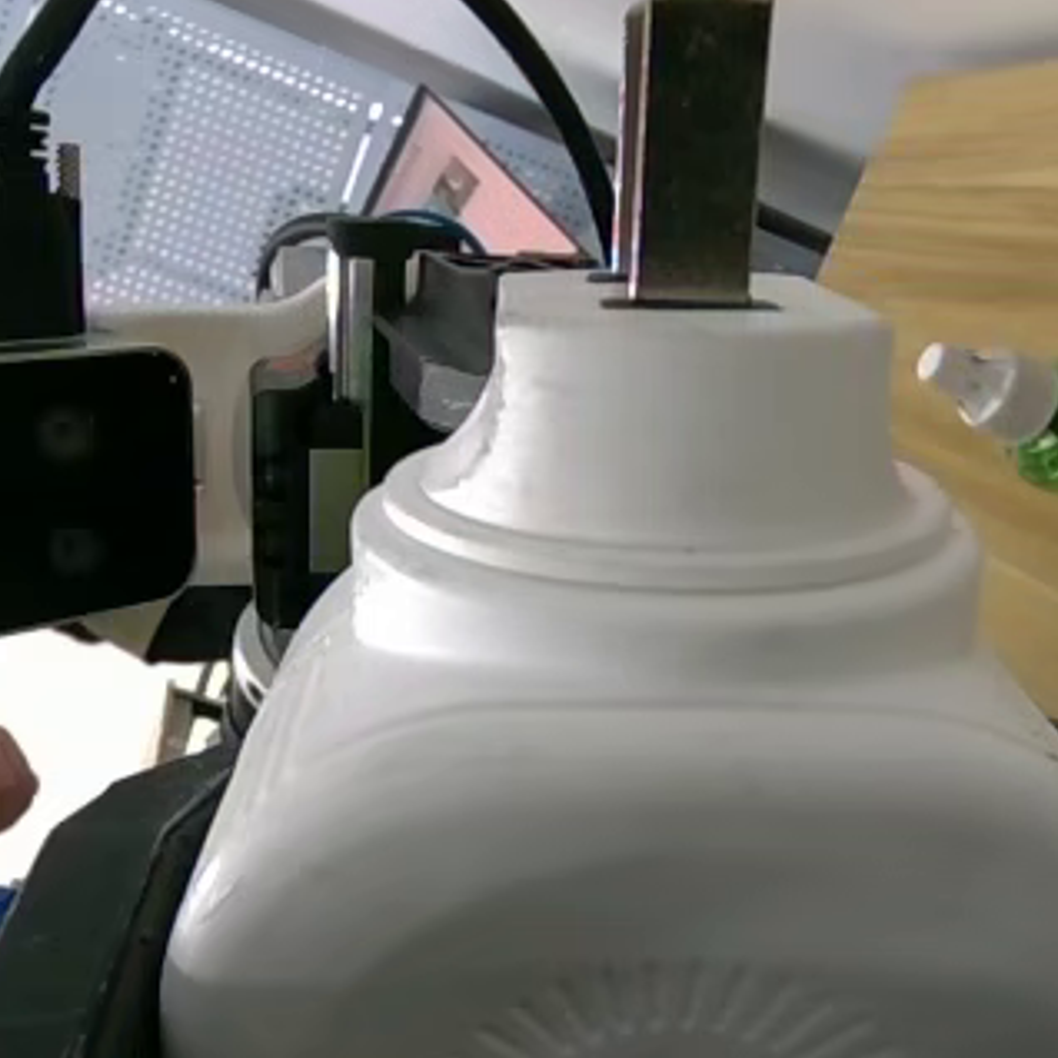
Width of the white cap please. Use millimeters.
Around 24 mm
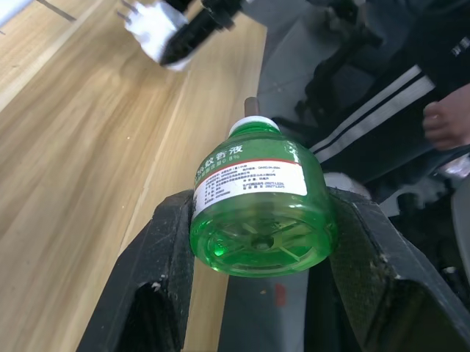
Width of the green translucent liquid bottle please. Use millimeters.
Around 38 mm
